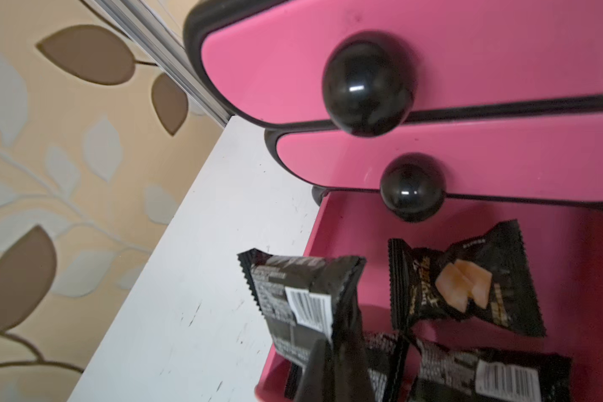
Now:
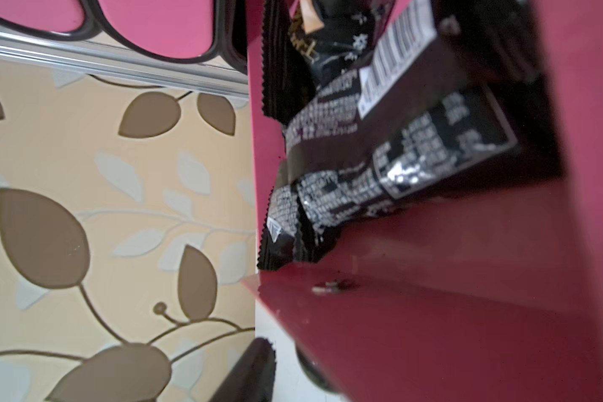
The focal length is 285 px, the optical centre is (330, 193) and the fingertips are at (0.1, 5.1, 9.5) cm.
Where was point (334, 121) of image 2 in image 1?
[460, 380]
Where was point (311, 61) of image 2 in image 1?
[427, 304]
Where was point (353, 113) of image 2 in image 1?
[469, 381]
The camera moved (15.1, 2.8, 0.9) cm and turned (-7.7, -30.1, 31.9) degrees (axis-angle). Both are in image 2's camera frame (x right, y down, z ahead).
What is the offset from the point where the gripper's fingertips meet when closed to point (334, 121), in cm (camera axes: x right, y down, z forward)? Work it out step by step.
Same point in image 1: (460, 380)
Lens distortion: small
Without the rotation = (460, 380) rotated by (7.7, 30.1, -31.9) degrees = (848, 230)
Parallax in x = 848 - 334 = 514 px
Pixels from centre = 848 - 330 = 518 px
Depth = (focal length * move right - pixels from centre * move ahead) / parallax = (285 * 15.1 - 518 * 0.9) / 514 = (4303.5 - 466.2) / 514 = 3837.3 / 514 = 7.5 cm
Right of the camera = (x - centre x) * depth / focal length = (334 - 330) * 7.5 / 285 = 0.1 cm
Down from the camera = (y - centre y) * depth / focal length = (121 - 193) * 7.5 / 285 = -1.9 cm
Offset = (right, down, depth) - fingertips = (0.1, -1.9, 7.5) - (0.1, 5.1, 9.5) = (0.0, -7.0, -2.0) cm
Between the fingers? no
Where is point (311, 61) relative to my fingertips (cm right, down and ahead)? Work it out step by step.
Same point in image 1: (427, 304)
Lens distortion: small
Without the rotation = (427, 304) rotated by (7.7, 30.1, -31.9) degrees = (704, 155)
Parallax in x = 704 - 311 = 393 px
Pixels from centre = 704 - 330 = 374 px
Depth = (focal length * move right - pixels from centre * move ahead) / parallax = (285 * 15.1 - 374 * 0.9) / 393 = (4303.5 - 336.6) / 393 = 3966.9 / 393 = 10.1 cm
Right of the camera ~ -0.7 cm
Down from the camera ~ -4.4 cm
Offset = (right, down, depth) - fingertips = (-0.7, -4.4, 10.1) - (0.1, 5.1, 9.5) = (-0.8, -9.5, 0.6) cm
Between the fingers? no
